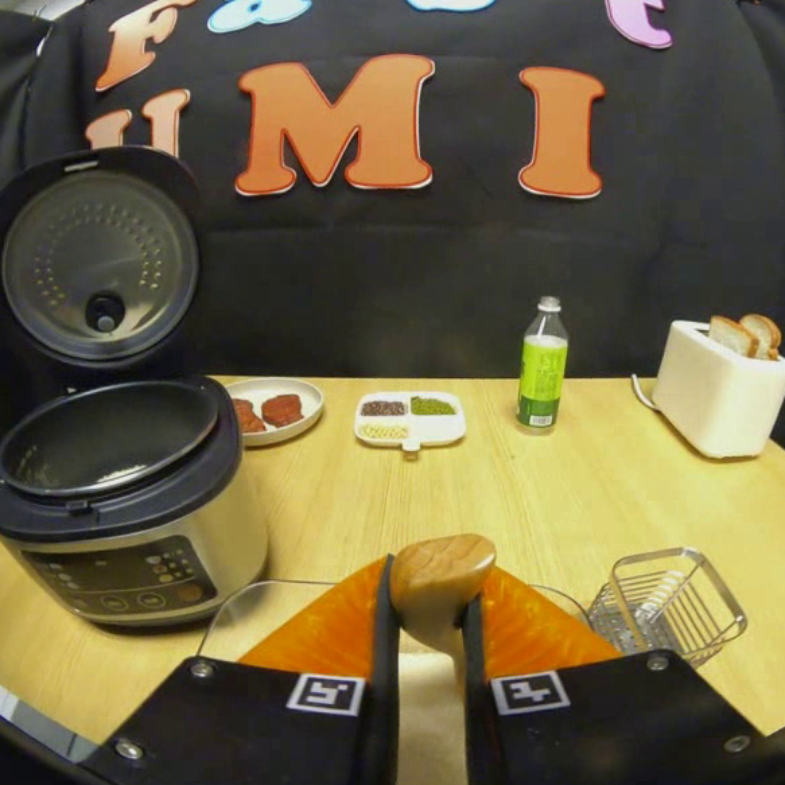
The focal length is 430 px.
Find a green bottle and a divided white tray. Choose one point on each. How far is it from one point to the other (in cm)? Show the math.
Green bottle: at (544, 380), depth ~ 56.1 cm
Divided white tray: at (408, 418), depth ~ 62.5 cm
Offset across the image ~ 19.5 cm
Depth offset = 62.5 - 56.1 = 6.4 cm
Distance = sqrt(offset across the image**2 + depth offset**2) = sqrt(19.5**2 + 6.4**2) = 20.5 cm
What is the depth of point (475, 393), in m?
0.738
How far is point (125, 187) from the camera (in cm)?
25.6
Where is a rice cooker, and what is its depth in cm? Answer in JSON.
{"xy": [124, 509], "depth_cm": 19.4}
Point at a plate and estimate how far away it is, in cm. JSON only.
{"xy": [268, 410], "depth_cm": 63.9}
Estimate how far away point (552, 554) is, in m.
0.355
